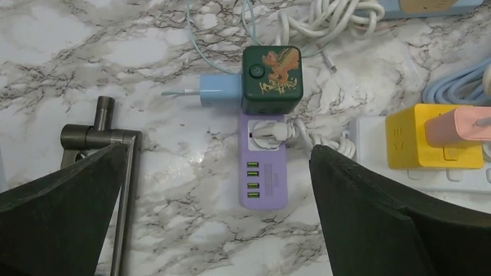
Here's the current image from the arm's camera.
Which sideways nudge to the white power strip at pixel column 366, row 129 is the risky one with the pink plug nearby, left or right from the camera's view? right
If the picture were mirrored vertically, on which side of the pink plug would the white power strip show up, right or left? left
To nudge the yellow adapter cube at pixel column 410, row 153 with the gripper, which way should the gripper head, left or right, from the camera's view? right
